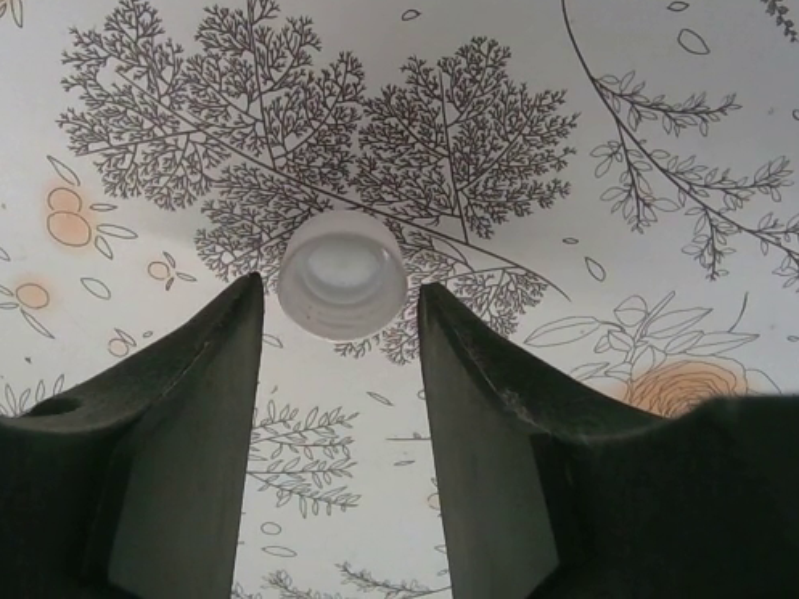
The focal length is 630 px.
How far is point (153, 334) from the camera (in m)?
0.173
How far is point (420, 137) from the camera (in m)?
0.150
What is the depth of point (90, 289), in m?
0.167
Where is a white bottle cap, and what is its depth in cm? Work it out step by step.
Pixel: (341, 270)
Edges: (342, 211), (342, 339)
Apparent size = 339 - 211 = 128 px
True size ≈ 3.2 cm
Distance from the camera = focal length · true size / apparent size = 630 · 3.2 / 128 = 15.8 cm
